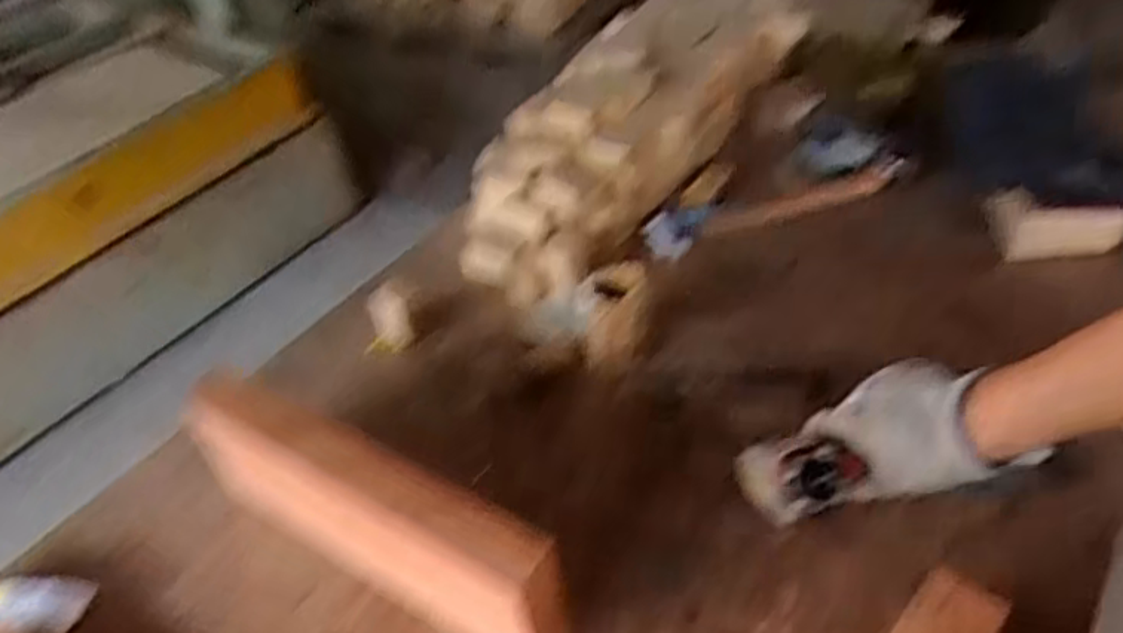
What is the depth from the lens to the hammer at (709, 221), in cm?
103.2
